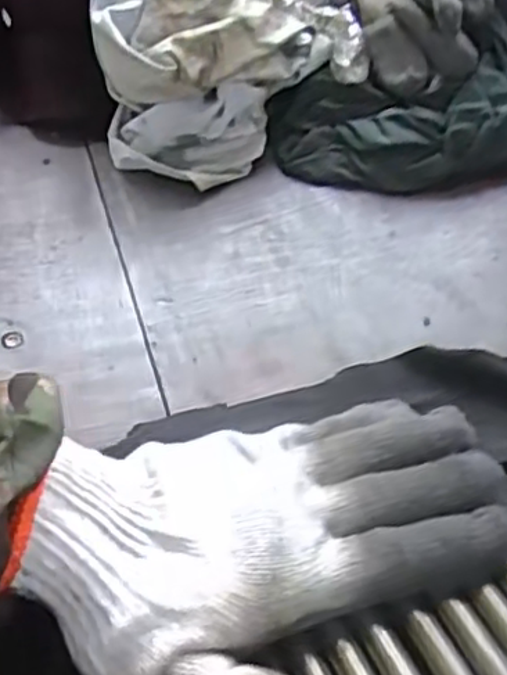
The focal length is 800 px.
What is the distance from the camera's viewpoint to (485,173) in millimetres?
498

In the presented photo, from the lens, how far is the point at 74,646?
0.922 feet

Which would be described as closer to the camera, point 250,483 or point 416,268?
point 250,483

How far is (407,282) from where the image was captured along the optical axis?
1.480 ft

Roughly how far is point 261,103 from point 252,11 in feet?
0.200

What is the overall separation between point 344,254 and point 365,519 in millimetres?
186

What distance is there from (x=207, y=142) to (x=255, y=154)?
0.033 metres

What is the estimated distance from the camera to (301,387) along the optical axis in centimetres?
40.3

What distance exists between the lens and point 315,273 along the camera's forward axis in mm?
449

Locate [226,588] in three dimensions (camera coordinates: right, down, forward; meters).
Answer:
(-0.010, 0.085, 0.278)

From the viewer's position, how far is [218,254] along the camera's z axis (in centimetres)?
46.1

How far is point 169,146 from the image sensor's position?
509 millimetres

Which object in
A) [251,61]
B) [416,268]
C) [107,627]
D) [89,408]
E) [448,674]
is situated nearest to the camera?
[107,627]

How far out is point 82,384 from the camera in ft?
1.310

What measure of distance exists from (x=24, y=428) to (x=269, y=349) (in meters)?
0.176

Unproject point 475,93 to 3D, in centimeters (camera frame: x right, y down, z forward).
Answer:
(14.0, -15.5, 51.0)

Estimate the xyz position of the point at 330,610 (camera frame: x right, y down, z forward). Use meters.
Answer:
(0.027, 0.098, 0.298)

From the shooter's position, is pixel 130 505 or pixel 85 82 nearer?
pixel 130 505

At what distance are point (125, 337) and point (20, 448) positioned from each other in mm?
165

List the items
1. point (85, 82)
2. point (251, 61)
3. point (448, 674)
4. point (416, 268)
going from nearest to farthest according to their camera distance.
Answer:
point (448, 674) < point (416, 268) < point (251, 61) < point (85, 82)

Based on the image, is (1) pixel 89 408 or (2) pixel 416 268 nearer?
(1) pixel 89 408

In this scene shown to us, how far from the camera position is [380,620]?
0.311 meters

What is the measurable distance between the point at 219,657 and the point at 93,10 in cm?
41.6
